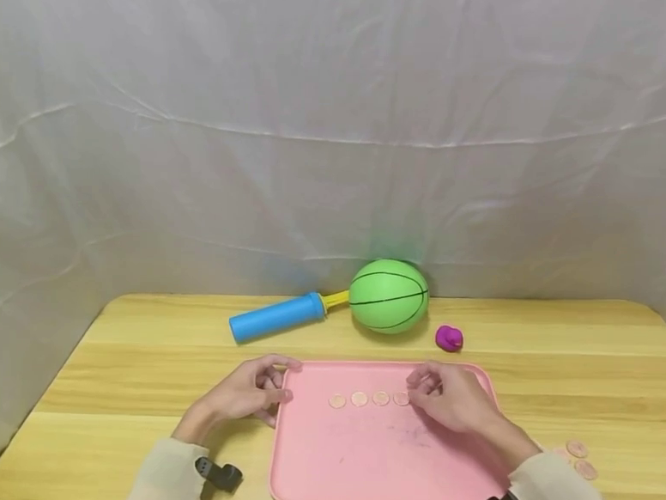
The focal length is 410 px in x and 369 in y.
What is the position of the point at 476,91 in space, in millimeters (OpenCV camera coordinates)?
(161, -195, 470)

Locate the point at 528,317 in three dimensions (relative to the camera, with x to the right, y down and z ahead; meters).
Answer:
(0.356, 0.135, 0.739)

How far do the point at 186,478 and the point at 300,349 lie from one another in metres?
0.284

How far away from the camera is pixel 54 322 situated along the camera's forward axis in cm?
64.8

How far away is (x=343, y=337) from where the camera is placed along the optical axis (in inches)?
27.94

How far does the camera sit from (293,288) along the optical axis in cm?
77.0

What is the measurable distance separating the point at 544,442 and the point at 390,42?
587mm

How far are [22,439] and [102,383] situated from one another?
0.394ft

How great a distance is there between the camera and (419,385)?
0.589 m

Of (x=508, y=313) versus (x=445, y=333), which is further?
(x=508, y=313)

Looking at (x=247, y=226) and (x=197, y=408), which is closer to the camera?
(x=197, y=408)

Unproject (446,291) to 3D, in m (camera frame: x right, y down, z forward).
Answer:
(0.214, 0.088, 0.772)

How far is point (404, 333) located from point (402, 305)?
82mm

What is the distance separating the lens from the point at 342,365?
65.3cm

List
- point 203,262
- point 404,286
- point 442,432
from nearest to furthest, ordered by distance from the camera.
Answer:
point 442,432, point 404,286, point 203,262

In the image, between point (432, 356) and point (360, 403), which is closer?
point (360, 403)

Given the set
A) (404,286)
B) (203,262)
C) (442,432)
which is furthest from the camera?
(203,262)

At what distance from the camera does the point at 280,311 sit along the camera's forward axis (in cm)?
70.4

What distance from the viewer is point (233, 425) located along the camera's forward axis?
0.560 m

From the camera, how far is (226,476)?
495 mm

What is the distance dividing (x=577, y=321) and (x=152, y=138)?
29.98 inches

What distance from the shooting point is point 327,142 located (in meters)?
0.540

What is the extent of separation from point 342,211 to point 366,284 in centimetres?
13.9
